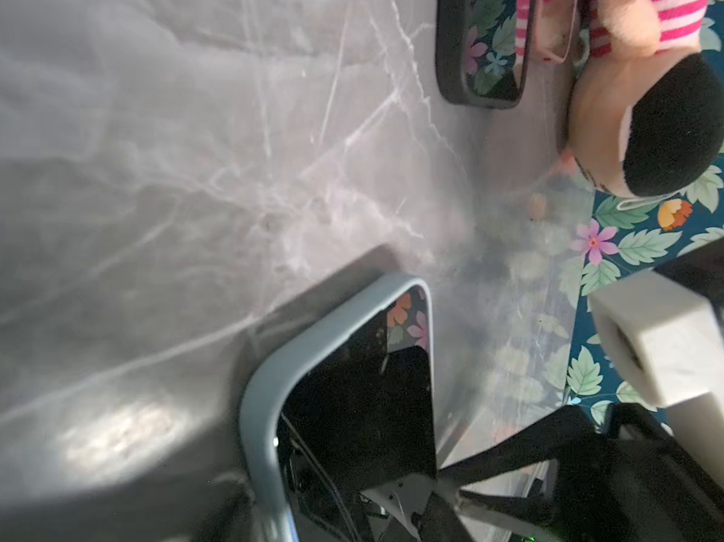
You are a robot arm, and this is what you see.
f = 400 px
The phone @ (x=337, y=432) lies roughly 1.9 cm from the fingertips.
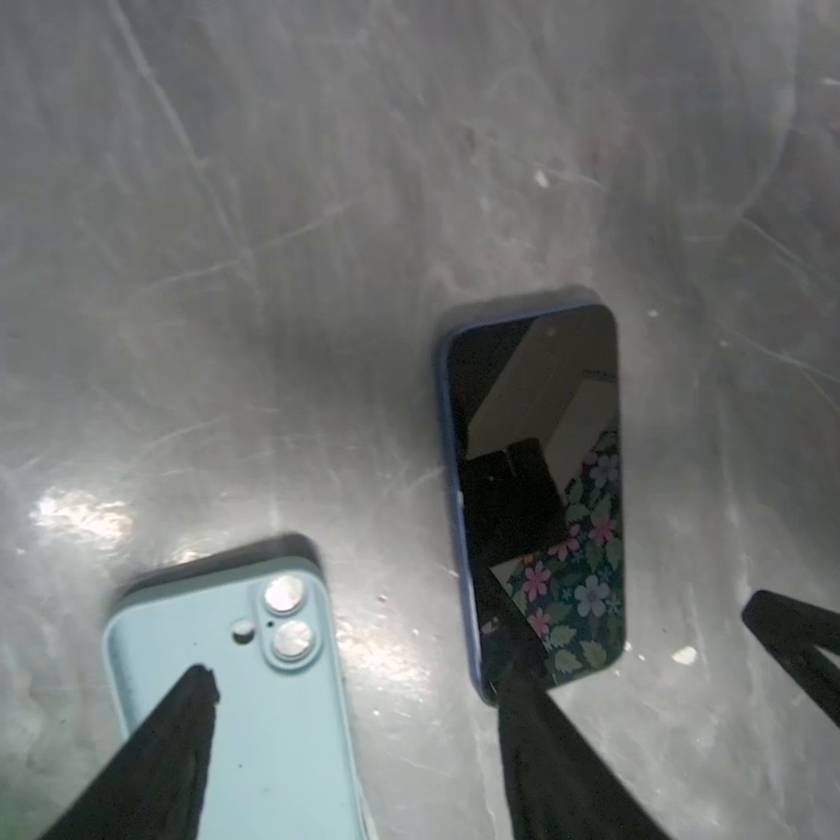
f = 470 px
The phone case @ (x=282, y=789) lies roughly 12.3 cm from the fingertips.
